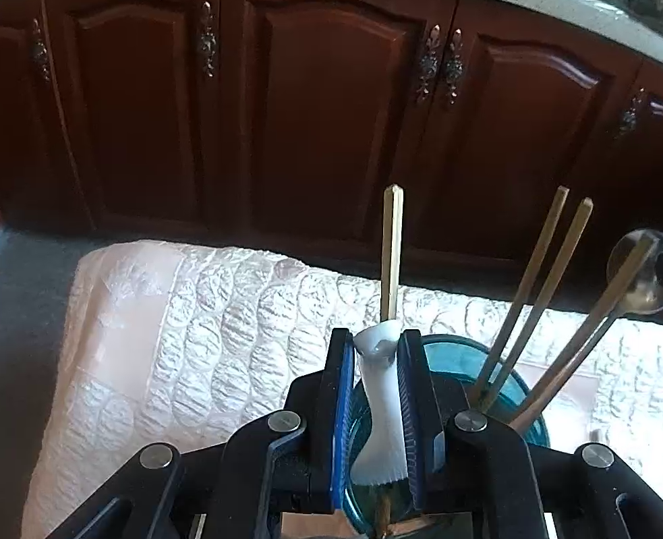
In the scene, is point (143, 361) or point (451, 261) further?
point (451, 261)

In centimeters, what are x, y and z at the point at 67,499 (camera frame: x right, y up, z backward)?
(-20.7, -17.8, -23.6)

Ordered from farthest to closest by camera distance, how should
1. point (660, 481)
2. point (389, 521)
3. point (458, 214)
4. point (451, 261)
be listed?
point (451, 261)
point (458, 214)
point (660, 481)
point (389, 521)

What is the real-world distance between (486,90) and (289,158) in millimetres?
410

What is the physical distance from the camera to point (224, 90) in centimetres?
71.1

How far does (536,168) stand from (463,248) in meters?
0.28

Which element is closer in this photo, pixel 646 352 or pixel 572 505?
pixel 572 505

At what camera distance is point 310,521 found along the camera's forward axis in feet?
0.85

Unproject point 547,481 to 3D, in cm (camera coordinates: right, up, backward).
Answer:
(4.1, -4.3, -6.7)

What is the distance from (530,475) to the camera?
0.204ft

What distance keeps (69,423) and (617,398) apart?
1.590 ft

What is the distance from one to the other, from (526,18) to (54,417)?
2.732 ft

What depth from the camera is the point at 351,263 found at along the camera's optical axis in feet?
3.41

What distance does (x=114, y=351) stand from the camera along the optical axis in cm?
30.4

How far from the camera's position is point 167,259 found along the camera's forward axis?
0.34 m

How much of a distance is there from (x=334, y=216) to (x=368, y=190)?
0.347 feet

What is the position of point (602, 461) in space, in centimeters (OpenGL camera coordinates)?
(5.2, -3.9, -6.3)

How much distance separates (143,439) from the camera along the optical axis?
0.28m

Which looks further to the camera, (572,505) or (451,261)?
(451,261)

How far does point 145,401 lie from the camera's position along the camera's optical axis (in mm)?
292

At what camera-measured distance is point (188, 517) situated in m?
0.07

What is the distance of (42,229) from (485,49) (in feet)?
4.05

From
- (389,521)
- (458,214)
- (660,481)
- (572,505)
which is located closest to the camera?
(572,505)
